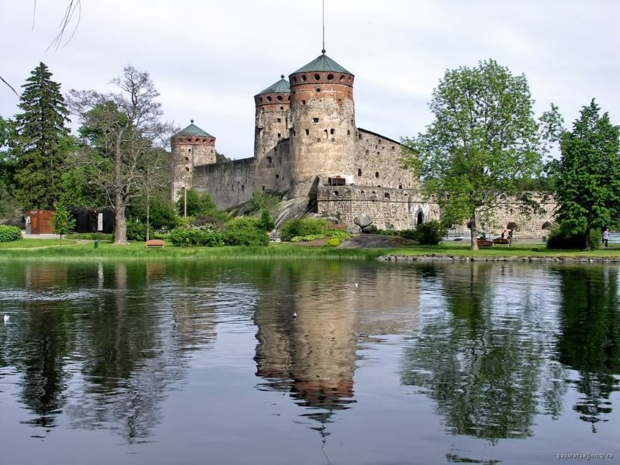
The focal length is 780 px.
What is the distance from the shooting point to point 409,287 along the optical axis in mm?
26109

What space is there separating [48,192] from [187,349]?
50.2 m

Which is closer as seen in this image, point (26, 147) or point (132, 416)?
point (132, 416)

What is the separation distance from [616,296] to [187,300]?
12361mm

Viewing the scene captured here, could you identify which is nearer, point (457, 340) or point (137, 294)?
point (457, 340)

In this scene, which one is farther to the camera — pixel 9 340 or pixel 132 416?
pixel 9 340

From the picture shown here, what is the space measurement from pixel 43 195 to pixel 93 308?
43645 mm

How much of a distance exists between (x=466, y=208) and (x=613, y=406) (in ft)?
109

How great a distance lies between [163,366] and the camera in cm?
1270

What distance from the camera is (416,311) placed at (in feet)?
64.5

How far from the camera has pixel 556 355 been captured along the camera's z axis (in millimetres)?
13680

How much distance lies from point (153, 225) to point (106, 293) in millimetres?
35859

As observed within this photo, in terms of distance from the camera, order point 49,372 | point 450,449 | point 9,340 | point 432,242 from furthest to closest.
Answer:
point 432,242, point 9,340, point 49,372, point 450,449

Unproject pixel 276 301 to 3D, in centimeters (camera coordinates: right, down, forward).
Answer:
(-93, 190, 2177)

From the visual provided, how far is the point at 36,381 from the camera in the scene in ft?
38.0

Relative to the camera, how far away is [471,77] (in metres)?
45.5

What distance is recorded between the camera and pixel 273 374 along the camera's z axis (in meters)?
12.2

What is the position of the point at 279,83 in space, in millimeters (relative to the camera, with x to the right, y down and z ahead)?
(-2957, -14410, 75812)

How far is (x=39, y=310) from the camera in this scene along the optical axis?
19.5 metres

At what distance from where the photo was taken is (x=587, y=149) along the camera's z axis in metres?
43.7

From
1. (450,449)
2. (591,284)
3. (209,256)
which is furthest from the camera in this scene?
(209,256)

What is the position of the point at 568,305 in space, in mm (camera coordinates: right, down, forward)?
(6823, 1933, 20719)

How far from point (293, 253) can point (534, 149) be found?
49.7 feet
